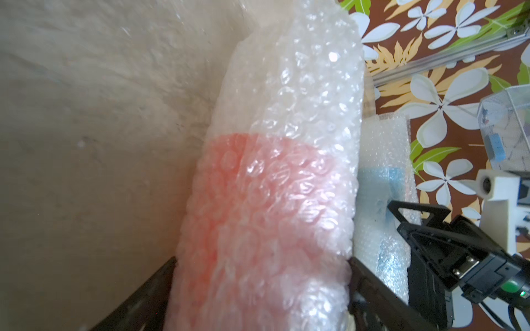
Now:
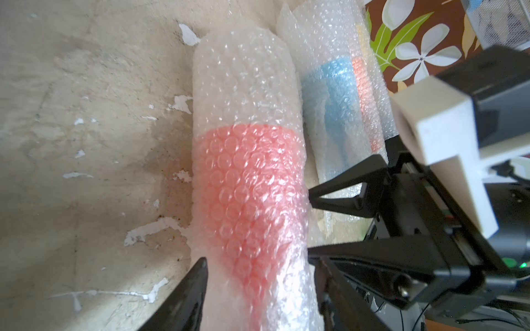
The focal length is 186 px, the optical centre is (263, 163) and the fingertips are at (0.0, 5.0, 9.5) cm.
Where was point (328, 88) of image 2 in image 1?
[391, 186]
